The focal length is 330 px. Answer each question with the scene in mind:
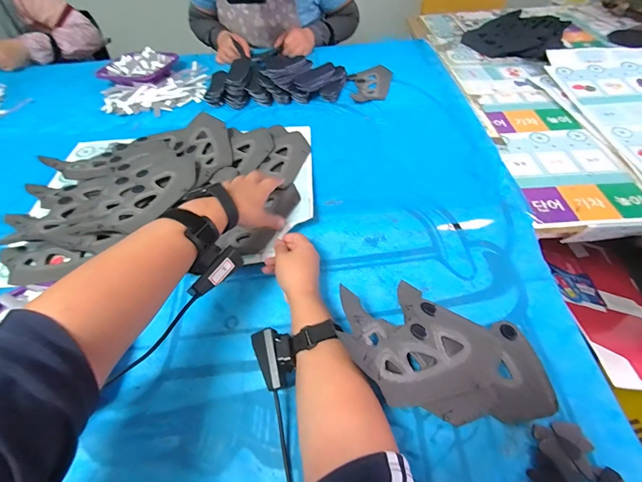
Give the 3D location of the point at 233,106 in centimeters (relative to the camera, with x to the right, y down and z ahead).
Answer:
(-22.2, -34.2, 84.3)

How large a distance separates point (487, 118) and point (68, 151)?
3.139 feet

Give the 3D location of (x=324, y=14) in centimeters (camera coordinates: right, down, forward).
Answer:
(1.1, -80.1, 117.3)

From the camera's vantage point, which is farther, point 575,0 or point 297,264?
point 575,0

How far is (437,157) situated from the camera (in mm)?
687

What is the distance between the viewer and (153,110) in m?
0.85

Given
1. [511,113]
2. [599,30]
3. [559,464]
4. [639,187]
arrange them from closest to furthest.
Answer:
[559,464]
[639,187]
[511,113]
[599,30]

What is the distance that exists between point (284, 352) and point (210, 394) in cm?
11.7

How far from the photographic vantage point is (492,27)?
3.493 ft

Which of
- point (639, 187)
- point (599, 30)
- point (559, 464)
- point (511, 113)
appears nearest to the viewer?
point (559, 464)

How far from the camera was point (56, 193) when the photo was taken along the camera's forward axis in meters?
0.63

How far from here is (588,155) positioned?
0.68 m

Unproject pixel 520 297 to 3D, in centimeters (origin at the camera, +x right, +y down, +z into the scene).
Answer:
(28.6, 8.1, 47.4)

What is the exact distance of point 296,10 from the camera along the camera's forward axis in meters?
1.05

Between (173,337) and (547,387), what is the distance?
475 millimetres

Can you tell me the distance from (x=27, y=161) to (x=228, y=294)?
562 mm

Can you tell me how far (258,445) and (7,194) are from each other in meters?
0.68

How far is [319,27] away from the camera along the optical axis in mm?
1116

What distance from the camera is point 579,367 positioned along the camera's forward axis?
41.2 centimetres

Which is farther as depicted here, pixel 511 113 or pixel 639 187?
pixel 511 113

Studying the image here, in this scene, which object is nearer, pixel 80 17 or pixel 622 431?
pixel 622 431

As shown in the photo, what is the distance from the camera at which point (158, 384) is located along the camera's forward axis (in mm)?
426

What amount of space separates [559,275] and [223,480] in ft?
2.89
